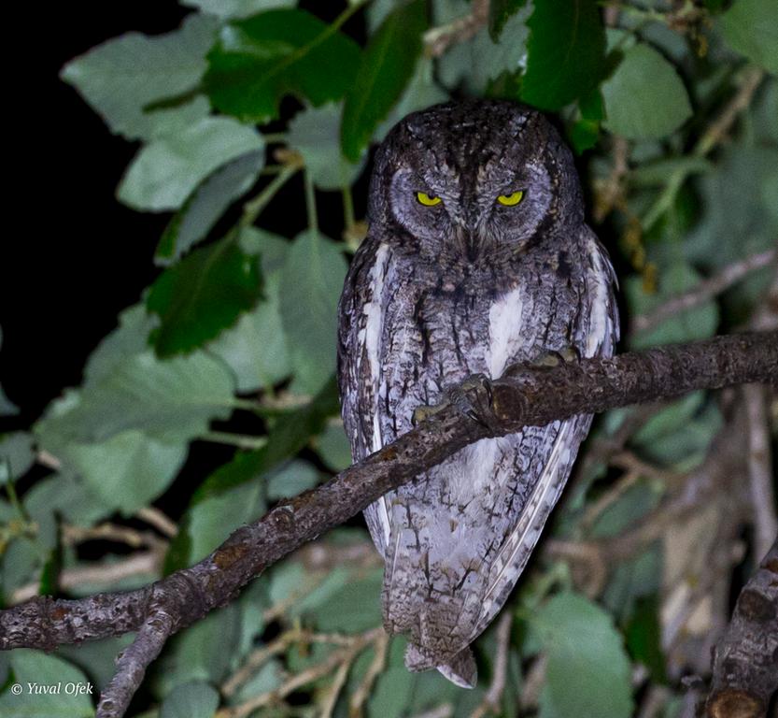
As the crow flies, the gray owl at (455, 321) to the green leaf at (143, 402) is 12.3 centimetres.
The spot at pixel (742, 4) and the spot at pixel (463, 134) are 9.7 centimetres apart.
The camera is separated from the green leaf at (143, 402) by 53.5 centimetres.
The depth of the gray owl at (455, 321) is 49.0 centimetres.
The straight-line distance between the spot at pixel (399, 544) and the spot at pixel (427, 589) is 1.9 centimetres.
The spot at pixel (399, 544) lies at roughly 52.6 centimetres from the camera.
